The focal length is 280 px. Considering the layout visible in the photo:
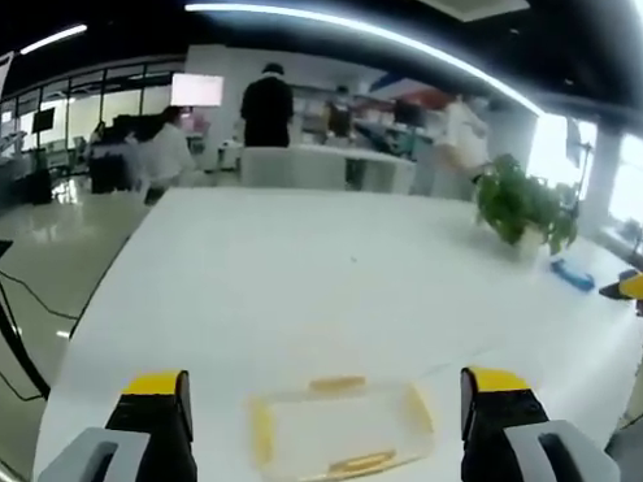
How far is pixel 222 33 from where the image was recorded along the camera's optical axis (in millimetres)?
3417

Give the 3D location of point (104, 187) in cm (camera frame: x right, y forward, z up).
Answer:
(-309.5, 298.9, 76.9)

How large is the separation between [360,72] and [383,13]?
1.63m

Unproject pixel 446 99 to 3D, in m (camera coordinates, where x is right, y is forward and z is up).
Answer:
(2.586, 4.804, 2.969)

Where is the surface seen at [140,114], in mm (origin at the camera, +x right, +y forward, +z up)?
(-3240, 3795, 2263)

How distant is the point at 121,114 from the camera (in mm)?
3359

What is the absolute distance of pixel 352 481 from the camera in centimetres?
17.6

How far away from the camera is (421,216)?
98.9 cm

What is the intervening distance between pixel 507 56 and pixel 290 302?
514.7 centimetres

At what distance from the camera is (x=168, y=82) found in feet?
12.41

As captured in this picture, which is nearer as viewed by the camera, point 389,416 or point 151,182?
point 389,416

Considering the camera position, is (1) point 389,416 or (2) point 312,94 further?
(2) point 312,94

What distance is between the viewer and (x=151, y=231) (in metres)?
0.59

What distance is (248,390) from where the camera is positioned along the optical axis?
262 millimetres

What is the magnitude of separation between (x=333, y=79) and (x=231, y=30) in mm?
2055

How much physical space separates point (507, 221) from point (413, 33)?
4079mm

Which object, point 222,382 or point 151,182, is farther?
point 151,182

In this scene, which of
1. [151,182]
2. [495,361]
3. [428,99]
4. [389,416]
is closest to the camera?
[389,416]

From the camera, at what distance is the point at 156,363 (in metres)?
0.27

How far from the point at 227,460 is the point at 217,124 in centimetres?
464.9

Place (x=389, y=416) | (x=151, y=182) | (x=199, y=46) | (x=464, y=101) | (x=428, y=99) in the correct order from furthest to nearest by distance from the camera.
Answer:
(x=428, y=99), (x=199, y=46), (x=151, y=182), (x=464, y=101), (x=389, y=416)

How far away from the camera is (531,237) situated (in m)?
0.64

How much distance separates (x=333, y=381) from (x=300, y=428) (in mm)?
67
